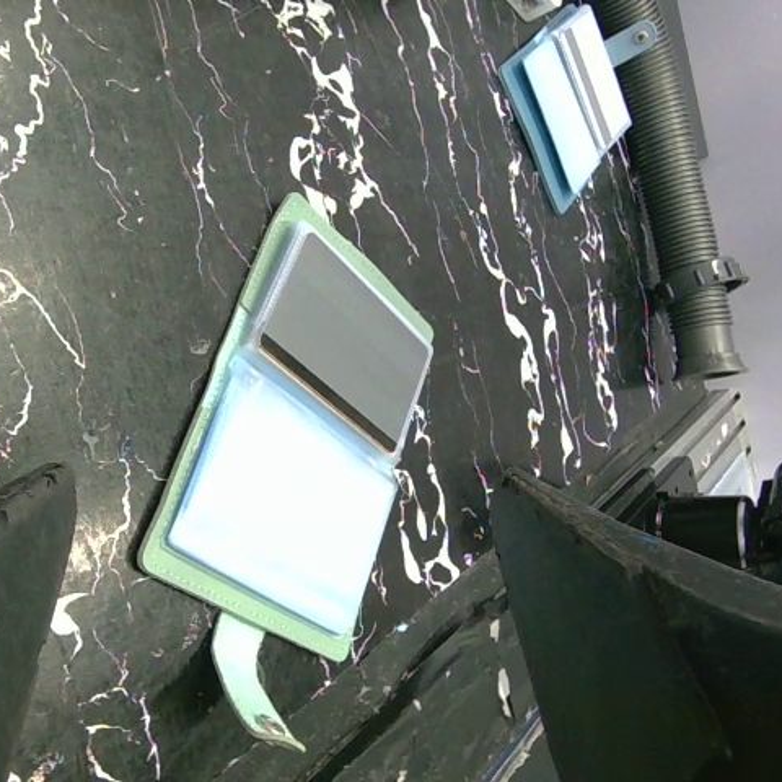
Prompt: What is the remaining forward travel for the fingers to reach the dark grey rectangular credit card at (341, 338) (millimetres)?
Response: 118mm

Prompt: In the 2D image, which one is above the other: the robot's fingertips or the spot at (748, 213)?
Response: the spot at (748, 213)

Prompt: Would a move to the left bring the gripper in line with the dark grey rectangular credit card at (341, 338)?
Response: no

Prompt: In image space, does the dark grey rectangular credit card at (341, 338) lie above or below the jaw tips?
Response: above

